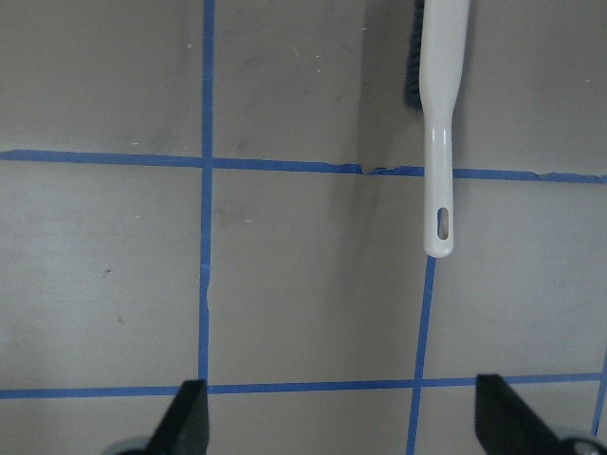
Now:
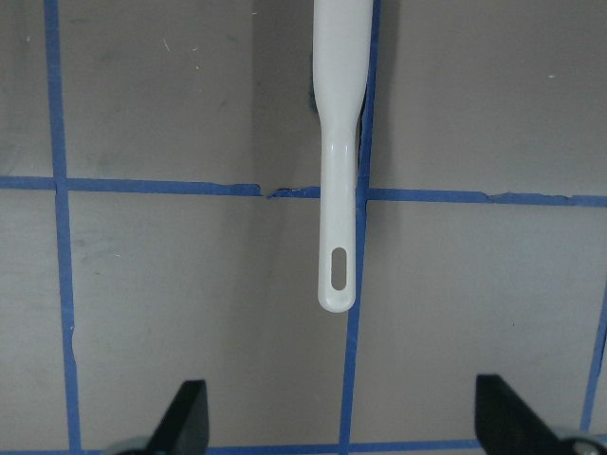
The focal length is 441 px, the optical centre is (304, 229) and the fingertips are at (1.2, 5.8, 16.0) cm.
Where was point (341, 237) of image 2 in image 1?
[444, 200]
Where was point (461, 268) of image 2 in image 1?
[514, 233]
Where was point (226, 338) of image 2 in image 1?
[328, 290]
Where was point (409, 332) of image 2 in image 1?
[472, 285]
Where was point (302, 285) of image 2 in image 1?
[391, 246]
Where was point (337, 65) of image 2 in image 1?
[440, 69]
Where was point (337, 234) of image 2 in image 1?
[441, 197]
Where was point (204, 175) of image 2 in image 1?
[319, 157]
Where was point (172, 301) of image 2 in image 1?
[288, 259]
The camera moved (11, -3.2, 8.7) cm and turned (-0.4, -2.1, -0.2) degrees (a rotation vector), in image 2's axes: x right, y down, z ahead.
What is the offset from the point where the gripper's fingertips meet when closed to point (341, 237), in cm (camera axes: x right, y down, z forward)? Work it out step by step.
Match in image 1: (444, 200)
Lens distortion: small
Corrected for the turn = (444, 200) rotated by (0.4, 2.1, 0.2) degrees = (462, 197)
Shift in x = 462 - 341 = 121 px
Pixels from centre = 462 - 304 = 158 px
Depth = (focal length * move right - pixels from centre * move ahead) / shift = (441 * 11 - 158 * 8.7) / 121 = (4851 - 1374.6) / 121 = 3476.4 / 121 = 28.7 cm
Right of the camera = (x - centre x) * depth / focal length = (341 - 304) * 28.7 / 441 = 2.4 cm
Down from the camera = (y - centre y) * depth / focal length = (237 - 229) * 28.7 / 441 = 0.5 cm
Offset = (right, down, depth) - fingertips = (2.4, 0.5, 28.7) - (1.2, 5.8, 16.0) = (1.2, -5.3, 12.7) cm
Would the fingertips close on that exact spot? no
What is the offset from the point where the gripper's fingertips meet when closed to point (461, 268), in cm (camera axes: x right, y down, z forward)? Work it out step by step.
Match in image 1: (514, 233)
Lens distortion: small
Corrected for the turn = (514, 233) rotated by (0.4, 2.1, 0.2) degrees = (534, 231)
Shift in x = 534 - 461 = 73 px
Pixels from centre = 534 - 304 = 230 px
Depth = (focal length * move right - pixels from centre * move ahead) / shift = (441 * 11 - 230 * 8.7) / 73 = (4851 - 2001) / 73 = 2850 / 73 = 39.0 cm
Right of the camera = (x - centre x) * depth / focal length = (461 - 304) * 39.0 / 441 = 13.9 cm
Down from the camera = (y - centre y) * depth / focal length = (268 - 229) * 39.0 / 441 = 3.4 cm
Offset = (right, down, depth) - fingertips = (13.9, 3.4, 39.0) - (1.2, 5.8, 16.0) = (12.7, -2.4, 23.0) cm
Would the fingertips close on that exact spot? no
